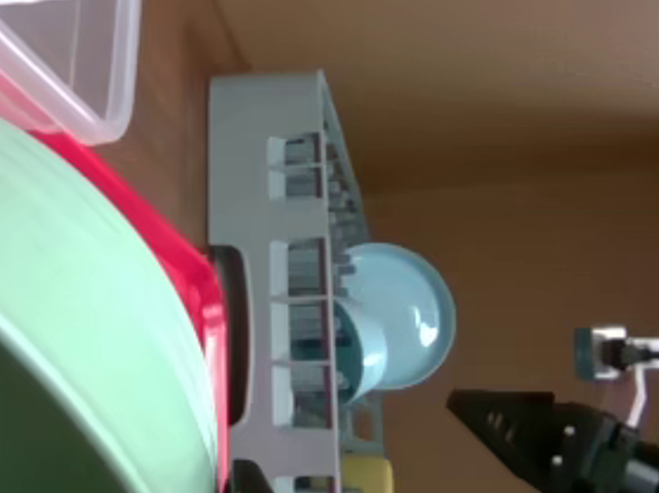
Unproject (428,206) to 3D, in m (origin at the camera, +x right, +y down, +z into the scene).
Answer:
(0.148, -0.064, 1.232)

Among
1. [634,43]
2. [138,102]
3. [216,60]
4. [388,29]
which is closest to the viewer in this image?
[138,102]

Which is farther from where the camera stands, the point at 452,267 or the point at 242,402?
the point at 452,267

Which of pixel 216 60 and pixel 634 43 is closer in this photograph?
pixel 216 60

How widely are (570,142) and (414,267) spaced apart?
0.977ft

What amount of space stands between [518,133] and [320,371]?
1.880ft

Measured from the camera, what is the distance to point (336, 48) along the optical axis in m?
0.833

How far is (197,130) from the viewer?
0.626 m

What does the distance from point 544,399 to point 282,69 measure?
48.6cm

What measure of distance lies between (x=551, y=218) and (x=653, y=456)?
2.282 feet

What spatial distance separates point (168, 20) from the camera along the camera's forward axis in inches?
22.64

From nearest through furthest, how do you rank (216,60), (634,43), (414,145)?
(216,60) → (634,43) → (414,145)

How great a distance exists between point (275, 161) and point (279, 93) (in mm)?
62

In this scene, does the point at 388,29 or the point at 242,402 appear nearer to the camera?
the point at 242,402

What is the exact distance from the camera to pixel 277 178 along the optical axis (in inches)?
25.29

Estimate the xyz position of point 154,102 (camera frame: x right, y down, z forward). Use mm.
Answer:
(-125, -102, 530)

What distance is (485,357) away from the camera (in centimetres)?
116.6

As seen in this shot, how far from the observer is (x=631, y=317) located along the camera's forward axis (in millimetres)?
1149

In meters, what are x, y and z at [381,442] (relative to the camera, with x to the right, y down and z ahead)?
(0.066, 0.267, 1.076)

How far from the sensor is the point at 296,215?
634 mm

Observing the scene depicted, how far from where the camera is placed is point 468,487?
1125 mm

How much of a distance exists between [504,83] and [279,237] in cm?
42.5

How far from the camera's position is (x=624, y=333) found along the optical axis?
571 millimetres
